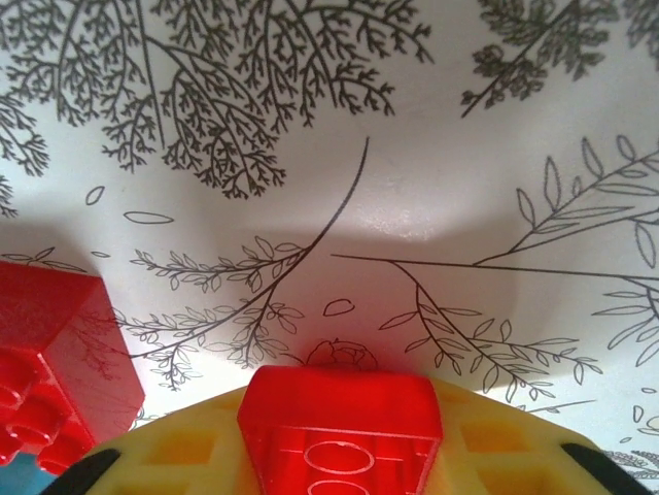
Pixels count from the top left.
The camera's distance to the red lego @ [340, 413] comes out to 0.073 meters.
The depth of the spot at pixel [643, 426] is 0.092 meters.
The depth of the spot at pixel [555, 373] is 0.084 meters.
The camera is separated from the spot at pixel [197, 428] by 0.071 meters.
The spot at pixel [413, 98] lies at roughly 0.053 meters from the camera.
